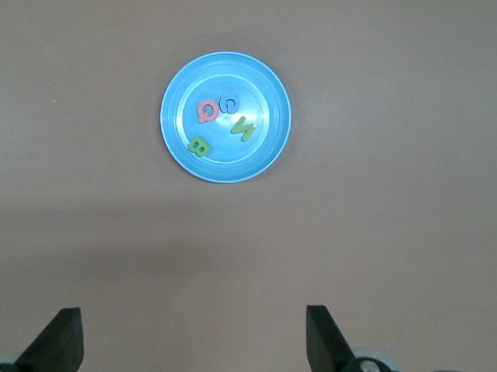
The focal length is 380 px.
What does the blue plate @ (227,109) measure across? 7.7 inches
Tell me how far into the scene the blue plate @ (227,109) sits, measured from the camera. 23.3 inches
